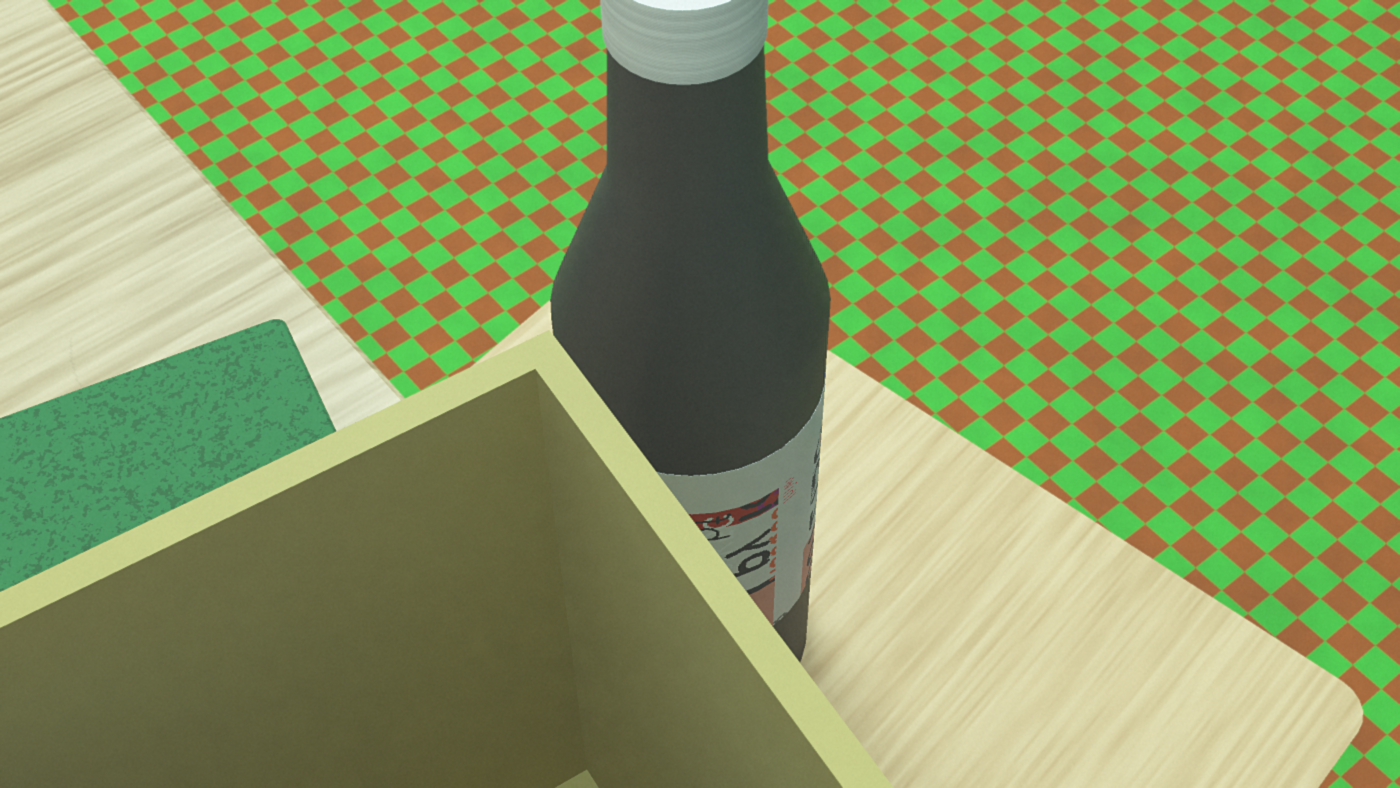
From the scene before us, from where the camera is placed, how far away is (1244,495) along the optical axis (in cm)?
139.8

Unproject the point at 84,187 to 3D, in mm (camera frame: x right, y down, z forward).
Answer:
(-202, -68, 609)

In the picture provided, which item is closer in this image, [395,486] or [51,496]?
[395,486]

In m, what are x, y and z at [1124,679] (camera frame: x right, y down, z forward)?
(0.113, 0.076, 0.495)

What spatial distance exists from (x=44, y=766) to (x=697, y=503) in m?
0.143

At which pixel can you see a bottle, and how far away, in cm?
[704, 292], 36.3 cm

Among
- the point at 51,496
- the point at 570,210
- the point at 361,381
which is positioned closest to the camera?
the point at 51,496

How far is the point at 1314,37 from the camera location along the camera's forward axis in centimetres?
170.5

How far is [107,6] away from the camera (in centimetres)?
174.6

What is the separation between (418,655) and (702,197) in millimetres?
118

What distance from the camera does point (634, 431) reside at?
1.273 ft

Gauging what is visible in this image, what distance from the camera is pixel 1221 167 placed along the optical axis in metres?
1.606

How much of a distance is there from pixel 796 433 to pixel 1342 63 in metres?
1.433

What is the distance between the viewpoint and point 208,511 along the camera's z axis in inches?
12.83

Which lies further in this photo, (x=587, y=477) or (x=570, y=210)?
(x=570, y=210)

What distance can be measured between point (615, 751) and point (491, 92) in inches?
51.03

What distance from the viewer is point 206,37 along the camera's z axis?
1718mm

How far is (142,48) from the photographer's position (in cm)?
171.0
